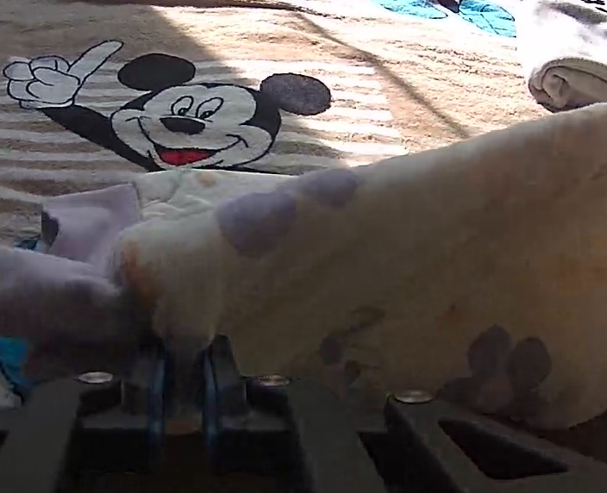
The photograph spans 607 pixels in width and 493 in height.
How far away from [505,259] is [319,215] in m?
0.052

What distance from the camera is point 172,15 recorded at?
54.8 centimetres

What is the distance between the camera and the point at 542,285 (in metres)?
0.165

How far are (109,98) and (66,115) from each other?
0.044 meters

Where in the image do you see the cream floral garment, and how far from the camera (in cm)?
(482, 251), 15.8 cm

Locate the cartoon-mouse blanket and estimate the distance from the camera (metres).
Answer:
(180, 113), 0.413 metres

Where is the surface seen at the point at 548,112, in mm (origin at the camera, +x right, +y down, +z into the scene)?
(208, -107, 503)

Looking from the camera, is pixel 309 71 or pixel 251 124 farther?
pixel 309 71

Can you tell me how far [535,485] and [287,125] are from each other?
1.198 ft

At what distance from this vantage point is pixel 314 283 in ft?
0.480

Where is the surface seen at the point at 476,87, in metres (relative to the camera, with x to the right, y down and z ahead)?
(0.149, -0.130, 0.518)

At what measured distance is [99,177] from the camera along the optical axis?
1.141 feet

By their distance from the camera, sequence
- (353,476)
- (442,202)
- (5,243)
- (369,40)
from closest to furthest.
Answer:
(353,476), (442,202), (5,243), (369,40)

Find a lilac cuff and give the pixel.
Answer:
[59, 285]

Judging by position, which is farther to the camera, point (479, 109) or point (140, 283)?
point (479, 109)

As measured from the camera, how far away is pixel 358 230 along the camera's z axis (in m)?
0.148

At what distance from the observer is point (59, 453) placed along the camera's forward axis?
2.99 inches

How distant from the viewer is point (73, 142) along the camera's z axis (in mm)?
374

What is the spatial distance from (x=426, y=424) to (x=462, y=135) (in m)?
0.391

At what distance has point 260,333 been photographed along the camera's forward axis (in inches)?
5.65
